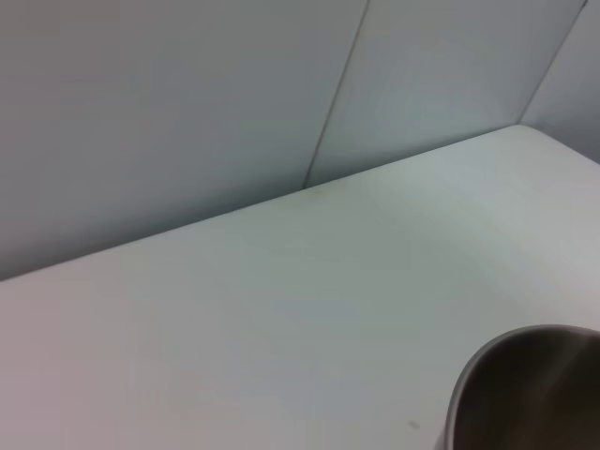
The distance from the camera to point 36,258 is 34.6 centimeters.
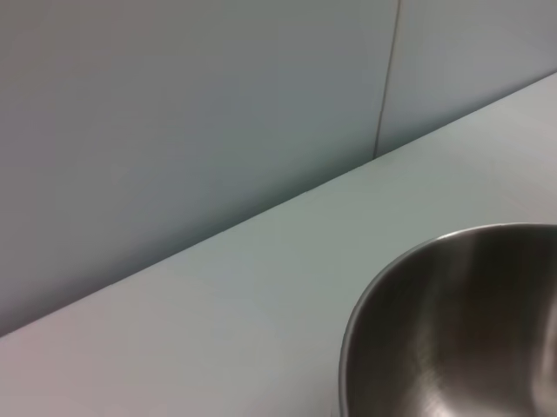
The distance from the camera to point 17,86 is 27.1 centimeters.
